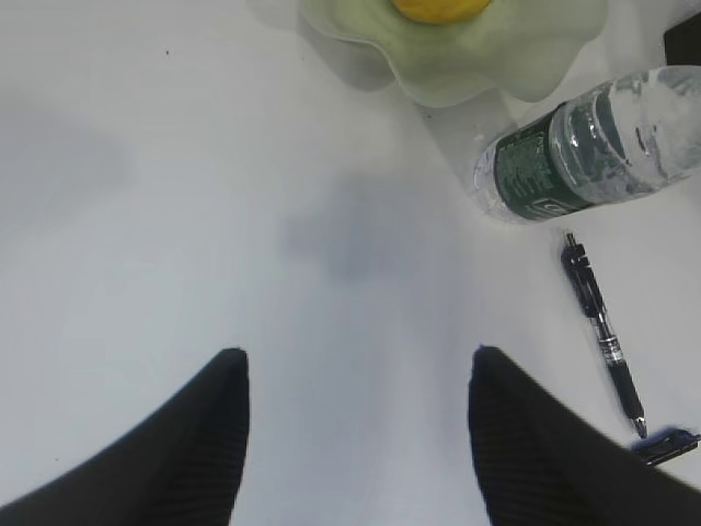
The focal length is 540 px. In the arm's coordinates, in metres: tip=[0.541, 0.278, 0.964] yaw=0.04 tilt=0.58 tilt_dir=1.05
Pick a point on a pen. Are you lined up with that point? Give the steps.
Pen: pixel (575, 260)
Going straight down, the gripper lands at: (243, 338)
Gap right in the image ≈ 0.220 m
Gap up in the image ≈ 0.050 m
Image right, in the arm's axes = (cos(yaw), sin(yaw)) = (cos(0.04), sin(0.04)) = (0.999, 0.040)
Image up, in the arm's axes = (-sin(yaw), cos(yaw)) = (-0.040, 0.999)
Move = gap right × image right + gap up × image up = 0.220 × (0.999, 0.040) + 0.050 × (-0.040, 0.999) = (0.218, 0.059) m
New position = tip + move = (0.541, 0.278) + (0.218, 0.059) = (0.759, 0.337) m
Distance to move = √(0.218² + 0.059²) = 0.226 m
Lined up (within 0.02 m)? 0.226 ≥ 0.02, so no
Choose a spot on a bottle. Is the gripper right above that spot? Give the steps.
Bottle: pixel (621, 141)
Going straight down, the gripper lands at: (243, 338)
Gap right in the image ≈ 0.155 m
Gap up in the image ≈ 0.095 m
Image right, in the arm's axes = (cos(yaw), sin(yaw)) = (cos(0.04), sin(0.04)) = (0.999, 0.040)
Image up, in the arm's axes = (-sin(yaw), cos(yaw)) = (-0.040, 0.999)
Move = gap right × image right + gap up × image up = 0.155 × (0.999, 0.040) + 0.095 × (-0.040, 0.999) = (0.151, 0.101) m
New position = tip + move = (0.541, 0.278) + (0.151, 0.101) = (0.692, 0.379) m
Distance to move = √(0.151² + 0.101²) = 0.182 m
Lined up (within 0.02 m)? 0.182 ≥ 0.02, so no
